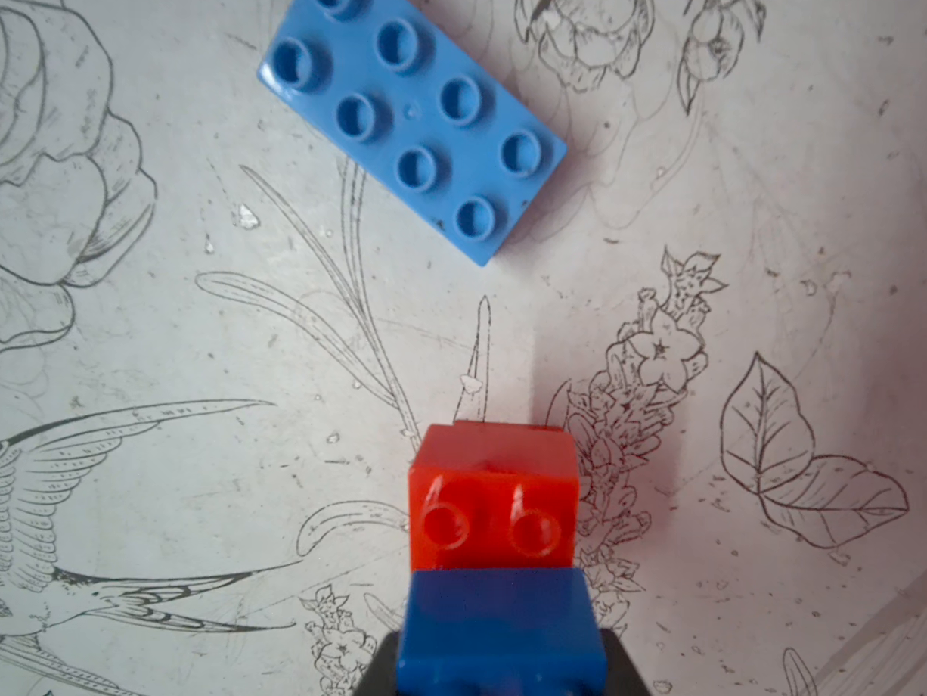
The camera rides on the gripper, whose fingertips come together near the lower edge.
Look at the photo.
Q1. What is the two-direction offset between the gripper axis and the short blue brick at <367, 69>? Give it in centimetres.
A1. 2.9 left, then 9.3 up

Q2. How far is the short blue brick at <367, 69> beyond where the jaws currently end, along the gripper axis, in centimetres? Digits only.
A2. 6.3

